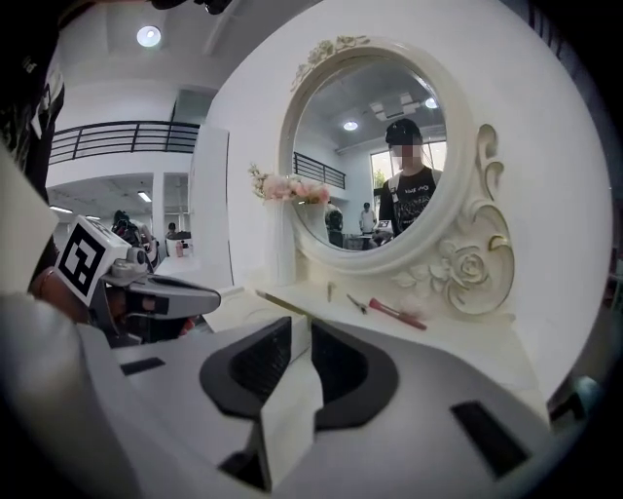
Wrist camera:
- distance camera to point [336, 257] (centimetres): 34.7
- distance camera to point [361, 290] (centimetres): 31.4
- distance camera to point [286, 164] (centimetres): 46.6
- distance camera to point [226, 137] (centimetres): 94.3
- distance camera to point [280, 323] (centimetres): 9.4
- distance camera to point [439, 242] (centimetres): 19.3
- range to point [436, 249] (centimetres): 19.9
